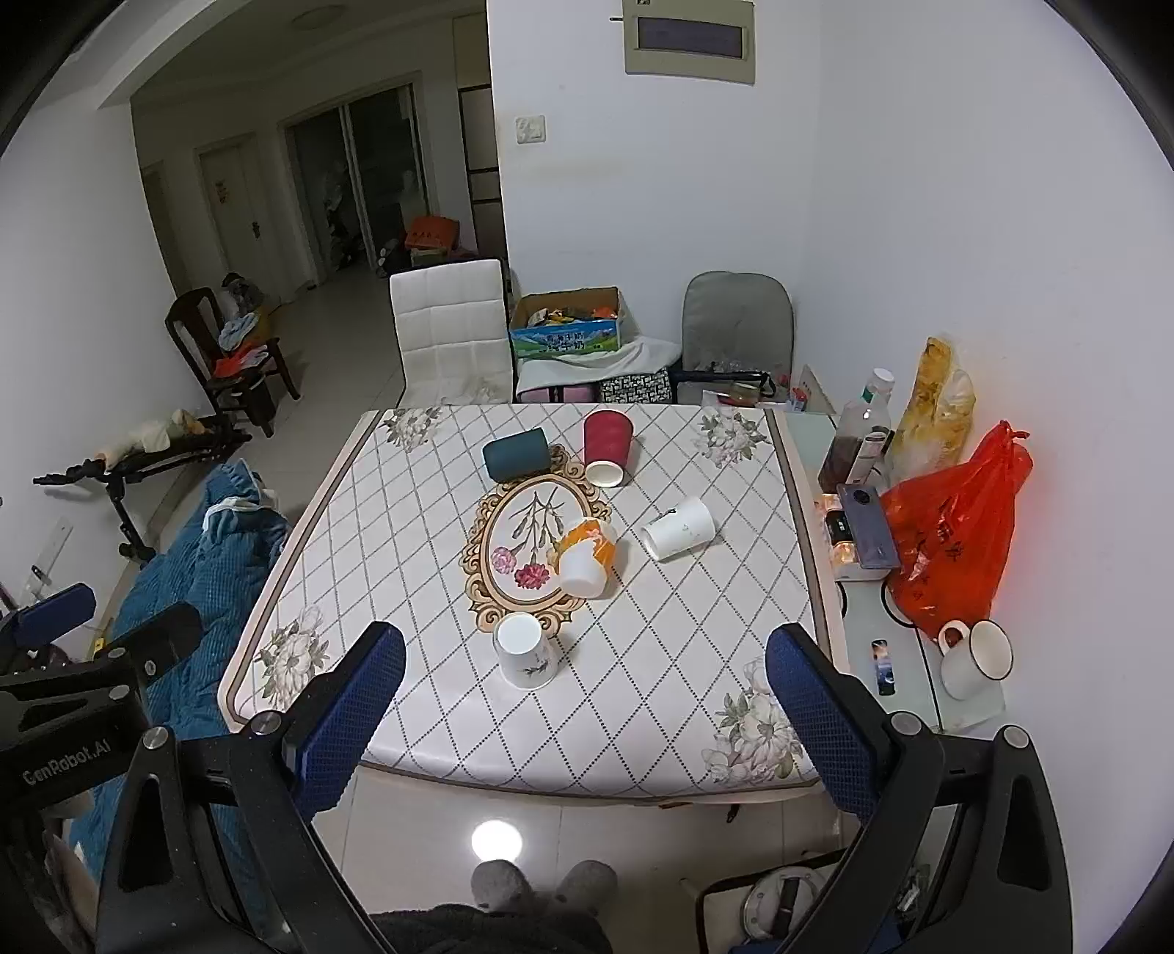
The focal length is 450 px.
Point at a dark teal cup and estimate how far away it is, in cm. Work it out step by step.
Location: (516, 453)
Edge pixels: (486, 465), (549, 447)
Size in pixels = √((549 − 486)² + (465 − 447)²) = 66 px
Physical size ≈ 10.7 cm
Distance = focal length × physical size / size in pixels = 450 × 10.7 / 66 = 73.0 cm
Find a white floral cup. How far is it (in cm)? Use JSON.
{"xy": [523, 652], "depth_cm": 45.8}
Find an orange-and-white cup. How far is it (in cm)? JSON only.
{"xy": [585, 556], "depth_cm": 56.5}
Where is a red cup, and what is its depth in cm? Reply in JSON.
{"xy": [607, 446], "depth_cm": 71.2}
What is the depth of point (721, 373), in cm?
143.5
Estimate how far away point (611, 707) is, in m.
0.490
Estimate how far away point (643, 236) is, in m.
1.275
